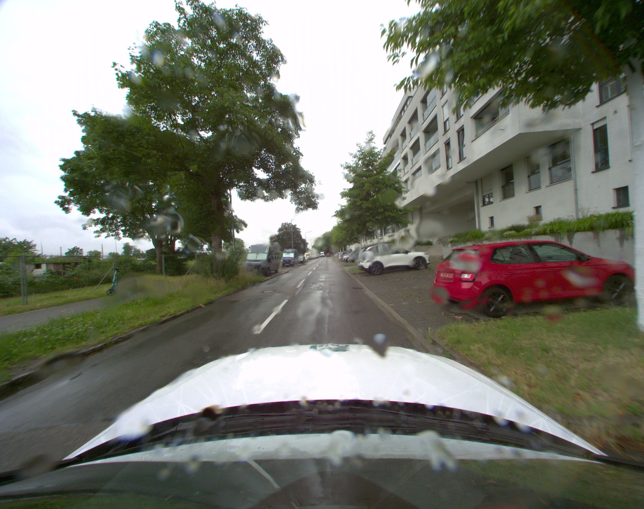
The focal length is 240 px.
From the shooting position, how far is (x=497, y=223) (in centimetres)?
1825

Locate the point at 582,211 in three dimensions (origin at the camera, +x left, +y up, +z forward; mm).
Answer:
(-12935, 2083, 12166)

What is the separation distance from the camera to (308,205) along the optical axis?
14192mm

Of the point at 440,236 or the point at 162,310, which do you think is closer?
the point at 162,310

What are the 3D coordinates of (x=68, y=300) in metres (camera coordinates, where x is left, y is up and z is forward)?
(9.95, -1.82, 9.30)

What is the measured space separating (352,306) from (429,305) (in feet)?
6.64

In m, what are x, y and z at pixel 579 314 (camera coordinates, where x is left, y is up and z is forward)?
(-4.23, -1.01, 4.03)

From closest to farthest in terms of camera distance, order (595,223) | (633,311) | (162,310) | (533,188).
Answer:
(633,311), (162,310), (595,223), (533,188)

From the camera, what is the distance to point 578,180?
12.2 metres

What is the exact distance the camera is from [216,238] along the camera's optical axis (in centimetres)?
1233

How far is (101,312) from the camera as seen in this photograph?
6.49m

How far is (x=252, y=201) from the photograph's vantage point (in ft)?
55.6

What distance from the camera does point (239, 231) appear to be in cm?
2790

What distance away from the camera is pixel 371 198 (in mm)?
16215

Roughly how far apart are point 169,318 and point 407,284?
8469mm

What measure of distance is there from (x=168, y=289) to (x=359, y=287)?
777cm

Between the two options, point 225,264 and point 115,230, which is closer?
point 225,264

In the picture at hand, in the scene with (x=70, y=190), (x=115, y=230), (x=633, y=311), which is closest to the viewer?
(x=633, y=311)

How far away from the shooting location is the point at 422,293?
7.91 meters

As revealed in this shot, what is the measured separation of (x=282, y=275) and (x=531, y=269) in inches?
674

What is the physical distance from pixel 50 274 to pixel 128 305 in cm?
1575

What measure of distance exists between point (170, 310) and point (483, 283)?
8.34 m
